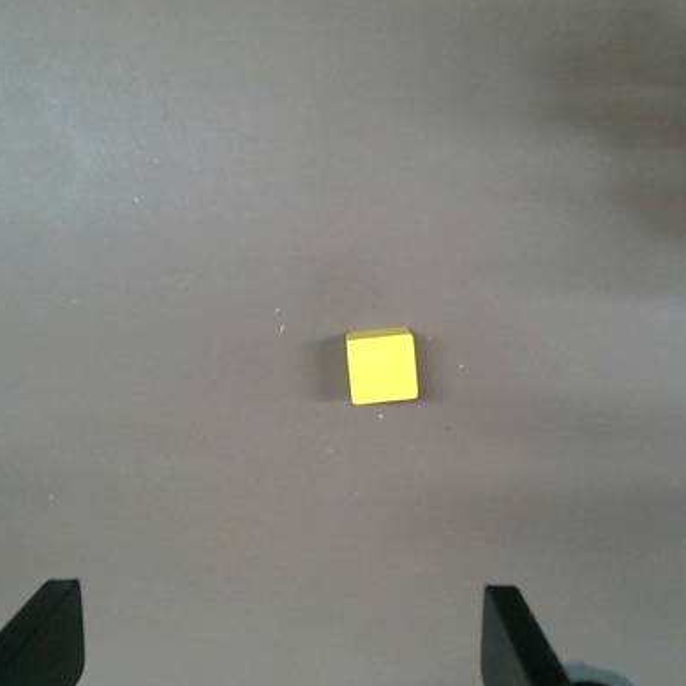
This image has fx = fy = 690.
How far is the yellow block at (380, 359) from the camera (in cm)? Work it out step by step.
True span ≈ 5.3 cm
Endpoints: (378, 330), (385, 401)
Span in pixels = √((385 - 378)² + (401 - 330)²) = 71 px
Depth = focal length × true span / span in pixels = 690 × 5.3 / 71 = 51.5 cm
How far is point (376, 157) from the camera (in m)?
0.53
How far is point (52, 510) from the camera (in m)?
0.58
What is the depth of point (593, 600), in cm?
58.6
